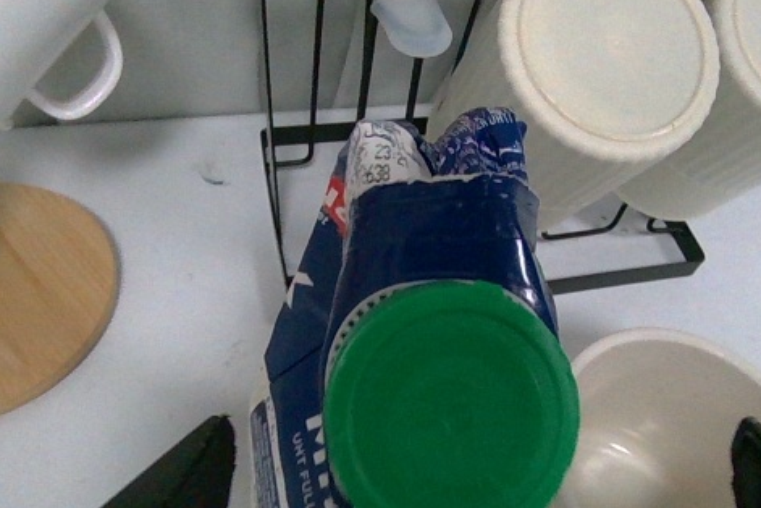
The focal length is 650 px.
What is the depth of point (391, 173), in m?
0.091
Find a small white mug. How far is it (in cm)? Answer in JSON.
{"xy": [597, 46], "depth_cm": 19.5}
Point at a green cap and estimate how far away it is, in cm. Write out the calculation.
Location: (449, 410)
Edges: (327, 440), (576, 440)
Size in pixels = 576 - 327 = 249 px
True size: about 2.7 cm
Depth = focal length * true size / size in pixels = 650 * 2.7 / 249 = 7.0 cm
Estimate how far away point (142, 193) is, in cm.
33.6
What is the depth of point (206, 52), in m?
0.323
